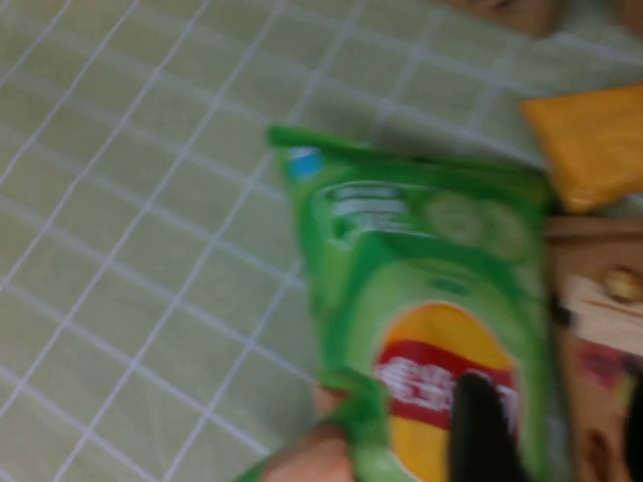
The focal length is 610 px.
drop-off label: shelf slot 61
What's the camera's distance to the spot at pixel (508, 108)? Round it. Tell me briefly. Somewhere near 33 cm.
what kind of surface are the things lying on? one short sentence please they're on a pale green surface with a grid of light lines.
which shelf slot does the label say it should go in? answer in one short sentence it should go in shelf slot 61.
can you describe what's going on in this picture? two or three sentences a shiny packet that looks like a bag of chips lies on a checked surface, with part of a hand at its lower left corner. some other packages, brown and yellow-orange, are partly in view along the right and top edges. the picture is rather blurry, and dark gripper tips show at the bottom right.
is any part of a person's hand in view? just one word yes
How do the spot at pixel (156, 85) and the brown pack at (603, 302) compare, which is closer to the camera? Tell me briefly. The brown pack at (603, 302) is the nearer one.
